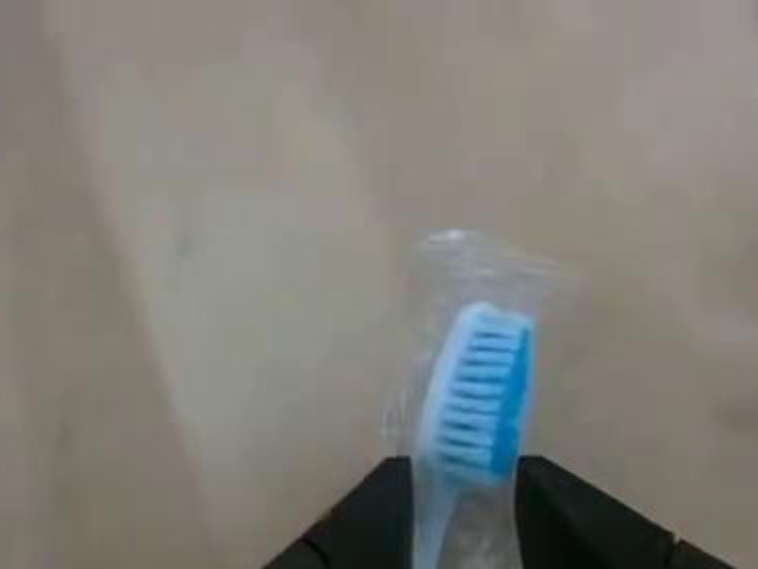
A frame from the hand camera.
Question: How far ahead along the tool axis is the blue toothbrush near (x=474, y=397) from the TCP? No need to be exact.
Answer: Roughly 5 mm.

Question: In the end effector frame, what up/down move lines me up with the blue toothbrush near (x=474, y=397)? No need to be exact.
Answer: Up by 13 mm.

Question: Sideways adjustment for the blue toothbrush near (x=474, y=397)? No need to be exact.
Answer: Right by 2 mm.

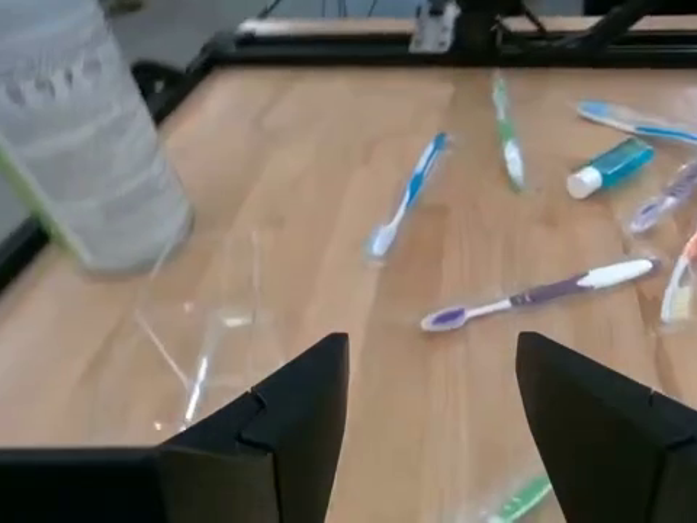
Question: How far ahead along the tool axis is the tall white canister near (x=64, y=146) from the TCP? No need to be exact.
Answer: Roughly 210 mm.

Question: In the end effector frame, what up/down move lines me up with the tall white canister near (x=64, y=146)? No need to be exact.
Answer: Up by 26 mm.

Question: Sideways adjustment for the tall white canister near (x=64, y=146)? No need to be exact.
Answer: Left by 218 mm.

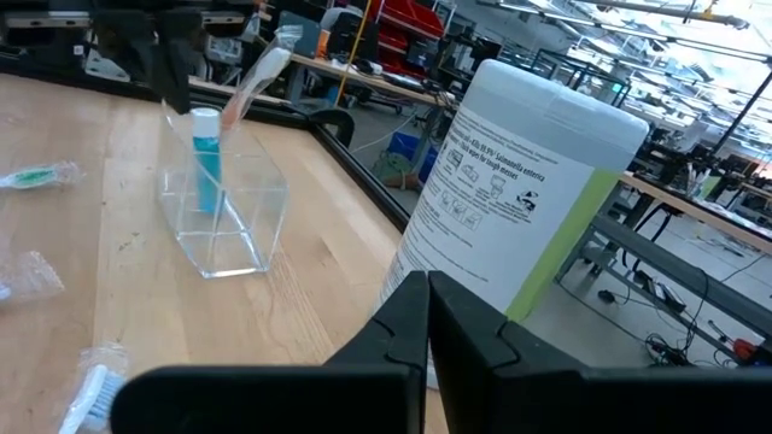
Question: How far ahead along the tool axis is the teal toothpaste tube near (x=206, y=154) from the TCP? No need to be exact.
Answer: Roughly 220 mm.

Question: In the end effector frame, what up/down move lines me up with the toothbrush near (x=256, y=75)? No need to be exact.
Answer: Up by 54 mm.

Question: Sideways adjustment for the toothbrush near (x=256, y=75)? No need to be exact.
Answer: Left by 122 mm.

